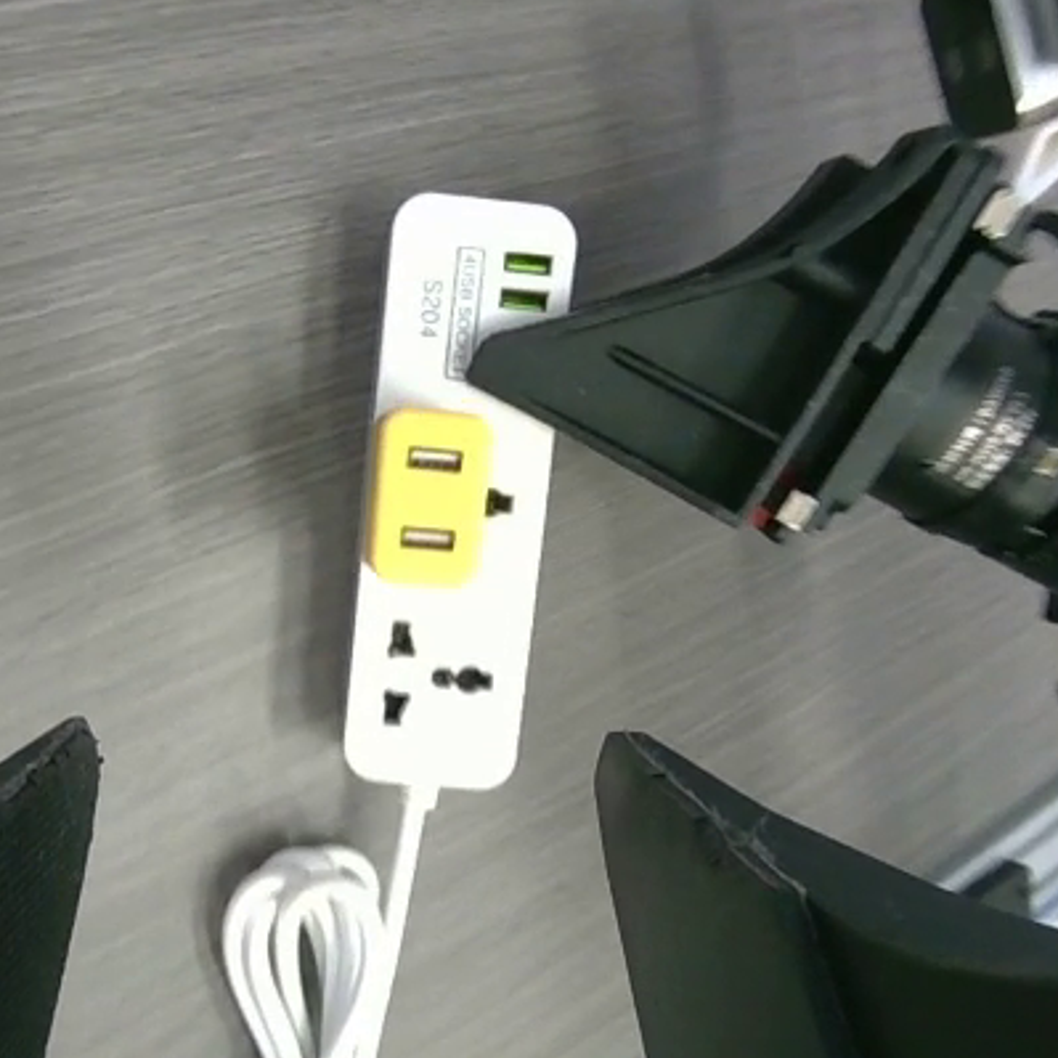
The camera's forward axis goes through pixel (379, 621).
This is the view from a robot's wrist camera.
What is the position of the yellow plug expressed in the camera frame? Axes: x right, y down, z forward. Answer in cm. (1.2, -3.8, 23.7)
I need the 3D location of the socket strip in the camera's coordinate frame (x right, y down, z forward). What is it in cm? (2.6, -9.2, 27.2)
